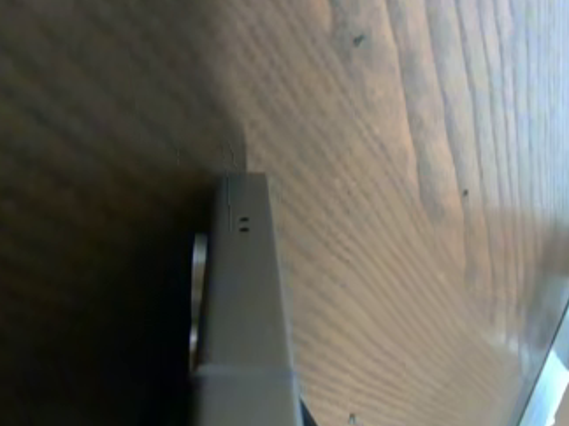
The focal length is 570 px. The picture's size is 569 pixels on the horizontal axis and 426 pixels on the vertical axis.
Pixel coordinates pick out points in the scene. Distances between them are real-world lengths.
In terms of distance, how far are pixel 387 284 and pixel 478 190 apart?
73 millimetres

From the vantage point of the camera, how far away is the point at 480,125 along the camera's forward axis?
0.668 feet

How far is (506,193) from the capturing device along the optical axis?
26.9 centimetres

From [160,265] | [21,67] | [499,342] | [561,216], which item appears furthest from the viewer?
[561,216]

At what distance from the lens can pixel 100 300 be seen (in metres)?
0.081

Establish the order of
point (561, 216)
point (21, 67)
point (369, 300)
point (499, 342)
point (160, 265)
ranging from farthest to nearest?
1. point (561, 216)
2. point (499, 342)
3. point (369, 300)
4. point (160, 265)
5. point (21, 67)

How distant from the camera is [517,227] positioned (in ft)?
1.024

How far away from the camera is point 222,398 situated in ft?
0.200

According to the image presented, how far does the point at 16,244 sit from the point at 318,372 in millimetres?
105

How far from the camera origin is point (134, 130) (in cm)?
7.7

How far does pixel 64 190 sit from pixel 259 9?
4.3cm

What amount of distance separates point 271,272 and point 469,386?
0.308 meters

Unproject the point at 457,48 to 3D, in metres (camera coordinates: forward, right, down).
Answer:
(0.164, 0.048, -0.046)

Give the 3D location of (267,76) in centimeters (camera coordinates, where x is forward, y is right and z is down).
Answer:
(9.7, -0.3, -2.3)

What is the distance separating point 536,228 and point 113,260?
337mm

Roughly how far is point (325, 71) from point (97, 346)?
6.6 centimetres

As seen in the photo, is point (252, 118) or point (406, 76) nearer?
point (252, 118)

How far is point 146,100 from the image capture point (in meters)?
0.077

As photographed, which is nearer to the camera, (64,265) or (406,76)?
(64,265)

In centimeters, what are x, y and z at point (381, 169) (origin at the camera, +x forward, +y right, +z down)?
(14.7, 2.4, -1.1)

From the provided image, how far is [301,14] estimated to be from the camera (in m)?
0.100

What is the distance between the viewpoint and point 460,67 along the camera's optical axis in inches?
6.68

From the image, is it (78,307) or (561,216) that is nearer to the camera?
(78,307)
